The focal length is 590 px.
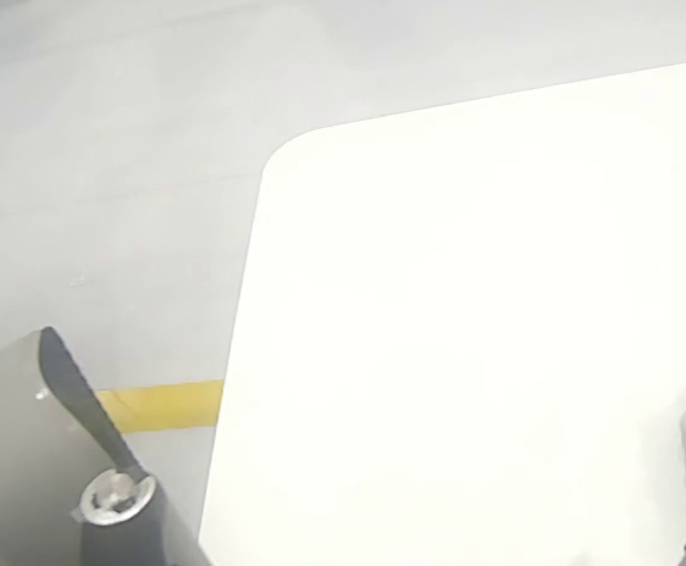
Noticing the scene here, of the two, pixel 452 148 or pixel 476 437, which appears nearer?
pixel 476 437

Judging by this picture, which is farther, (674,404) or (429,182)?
(429,182)

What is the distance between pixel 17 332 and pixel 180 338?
0.453 metres

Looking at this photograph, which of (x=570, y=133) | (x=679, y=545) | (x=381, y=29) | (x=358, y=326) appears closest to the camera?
(x=679, y=545)

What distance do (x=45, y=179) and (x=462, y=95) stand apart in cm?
124.2

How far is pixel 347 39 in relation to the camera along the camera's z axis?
1928mm

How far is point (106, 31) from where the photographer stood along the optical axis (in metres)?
2.441

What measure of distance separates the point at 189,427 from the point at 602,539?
105.1 centimetres

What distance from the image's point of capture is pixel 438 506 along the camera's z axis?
0.296 metres

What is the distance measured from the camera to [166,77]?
207.5 cm

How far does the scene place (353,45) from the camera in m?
1.893

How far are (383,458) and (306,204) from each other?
228 millimetres

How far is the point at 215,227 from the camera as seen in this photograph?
5.043ft

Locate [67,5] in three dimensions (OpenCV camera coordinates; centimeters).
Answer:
(-114.4, -115.8, 271.6)

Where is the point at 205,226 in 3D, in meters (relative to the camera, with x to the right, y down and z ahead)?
(-0.338, -0.139, 1.553)

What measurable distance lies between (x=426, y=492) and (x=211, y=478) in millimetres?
131

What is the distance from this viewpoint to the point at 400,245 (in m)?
0.423

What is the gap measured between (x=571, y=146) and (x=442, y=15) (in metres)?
1.625

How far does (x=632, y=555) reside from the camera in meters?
0.250

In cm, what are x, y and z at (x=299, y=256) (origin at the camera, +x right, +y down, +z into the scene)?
(-3.1, -1.9, 44.6)

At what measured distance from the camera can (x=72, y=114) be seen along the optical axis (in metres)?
2.094

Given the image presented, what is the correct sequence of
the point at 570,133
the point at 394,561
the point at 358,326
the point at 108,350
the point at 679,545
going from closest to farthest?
the point at 679,545, the point at 394,561, the point at 358,326, the point at 570,133, the point at 108,350

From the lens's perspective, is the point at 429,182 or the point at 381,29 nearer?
the point at 429,182
